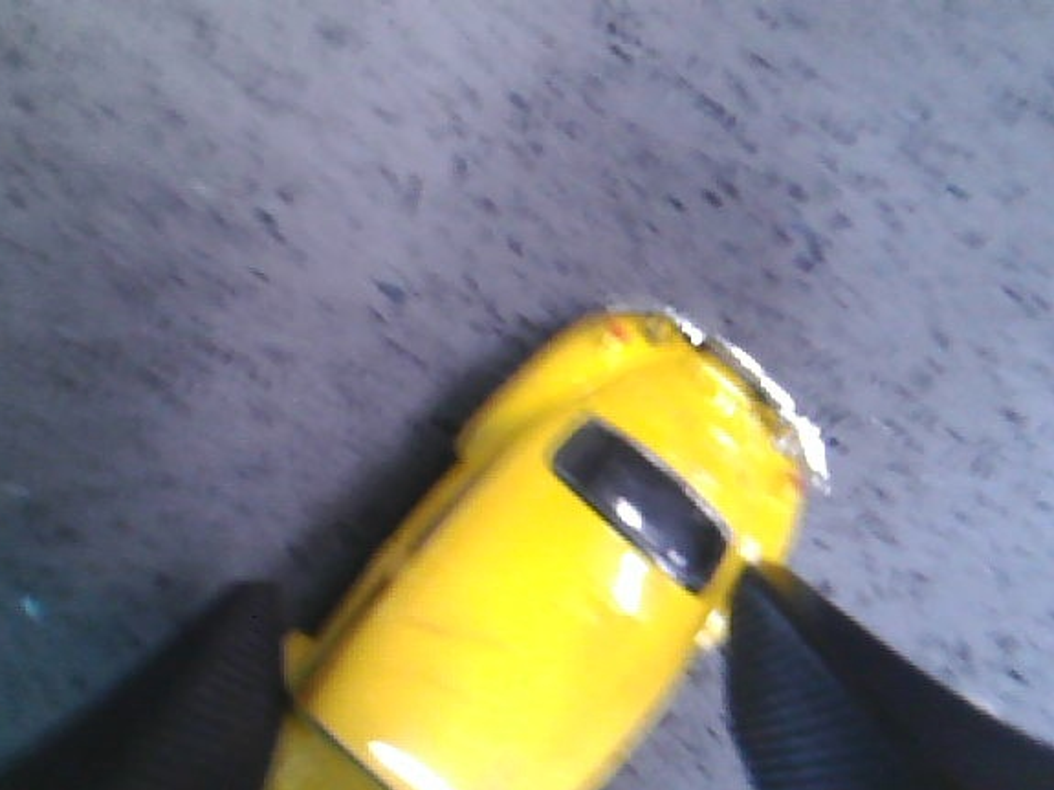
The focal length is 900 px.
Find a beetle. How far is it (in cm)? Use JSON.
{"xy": [510, 646], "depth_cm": 10.9}
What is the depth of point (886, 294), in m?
0.151
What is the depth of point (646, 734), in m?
0.162
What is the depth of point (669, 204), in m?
0.153
